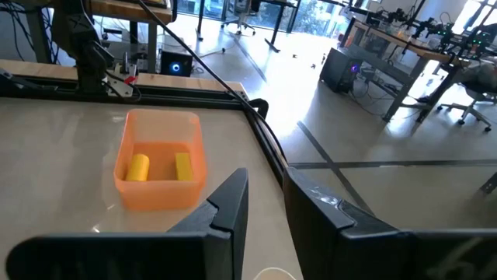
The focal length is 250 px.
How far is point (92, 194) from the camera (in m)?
0.368
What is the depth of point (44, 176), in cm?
37.4
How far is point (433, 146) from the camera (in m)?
2.651
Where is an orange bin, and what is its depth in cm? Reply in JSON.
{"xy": [163, 132], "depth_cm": 48.4}
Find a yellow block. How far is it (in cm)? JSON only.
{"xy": [183, 164], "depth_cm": 43.4}
